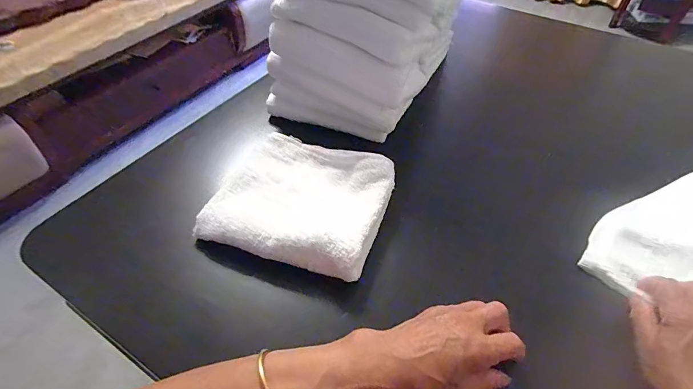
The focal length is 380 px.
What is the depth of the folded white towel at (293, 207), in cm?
44.8
